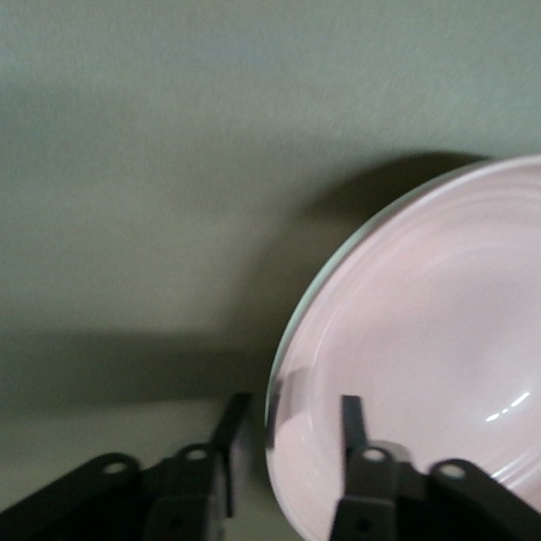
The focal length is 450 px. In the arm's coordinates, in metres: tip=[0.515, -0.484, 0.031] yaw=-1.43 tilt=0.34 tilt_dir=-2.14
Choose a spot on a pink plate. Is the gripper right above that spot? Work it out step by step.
Pink plate: pixel (500, 319)
Going straight down, the gripper lands at: (293, 426)
Gap right in the picture ≈ 0.092 m
Gap up in the picture ≈ 0.028 m
Picture right, in the arm's axes = (cos(yaw), sin(yaw)) = (cos(-1.43), sin(-1.43)) = (0.140, -0.990)
Picture up, in the arm's axes = (-sin(yaw), cos(yaw)) = (0.990, 0.140)
Move = gap right × picture right + gap up × picture up = 0.092 × (0.140, -0.990) + 0.028 × (0.990, 0.140) = (0.041, -0.087) m
Goal = tip + move = (0.515, -0.484) + (0.041, -0.087) = (0.556, -0.571) m
Length of the move = √(0.041² + (-0.087)²) = 0.096 m
Lined up (within 0.02 m)? 0.096 ≥ 0.02, so no
